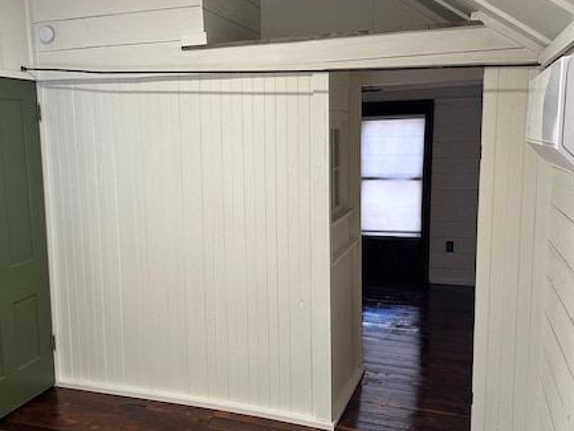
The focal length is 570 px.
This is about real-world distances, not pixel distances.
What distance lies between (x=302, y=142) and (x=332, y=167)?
0.98ft

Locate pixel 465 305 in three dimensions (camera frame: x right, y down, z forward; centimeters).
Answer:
(172, 87, 565)

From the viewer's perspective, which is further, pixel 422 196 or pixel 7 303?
pixel 422 196

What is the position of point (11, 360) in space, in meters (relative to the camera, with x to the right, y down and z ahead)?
(-1.67, 0.88, 3.38)

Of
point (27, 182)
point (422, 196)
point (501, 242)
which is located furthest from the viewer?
point (422, 196)

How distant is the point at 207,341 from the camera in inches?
137

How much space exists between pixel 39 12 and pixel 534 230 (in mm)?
3033

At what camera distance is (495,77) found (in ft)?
9.12

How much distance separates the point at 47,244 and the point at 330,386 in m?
2.00

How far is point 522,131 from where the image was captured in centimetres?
278

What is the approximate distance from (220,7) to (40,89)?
4.06ft

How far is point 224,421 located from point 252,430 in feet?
0.65

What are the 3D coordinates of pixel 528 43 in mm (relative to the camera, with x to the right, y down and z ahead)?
(1065, -764, 2619)

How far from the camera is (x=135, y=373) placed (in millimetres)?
3650

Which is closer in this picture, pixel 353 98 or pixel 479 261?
pixel 479 261

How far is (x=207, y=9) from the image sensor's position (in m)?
3.20

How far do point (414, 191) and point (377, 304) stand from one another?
4.76 feet

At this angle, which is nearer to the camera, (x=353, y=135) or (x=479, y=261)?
(x=479, y=261)

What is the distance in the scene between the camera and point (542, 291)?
2844 mm

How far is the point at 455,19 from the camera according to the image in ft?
11.8

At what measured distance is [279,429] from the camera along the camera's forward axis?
330 cm

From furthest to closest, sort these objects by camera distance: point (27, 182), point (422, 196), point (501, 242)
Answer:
point (422, 196), point (27, 182), point (501, 242)

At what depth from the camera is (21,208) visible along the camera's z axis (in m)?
3.42
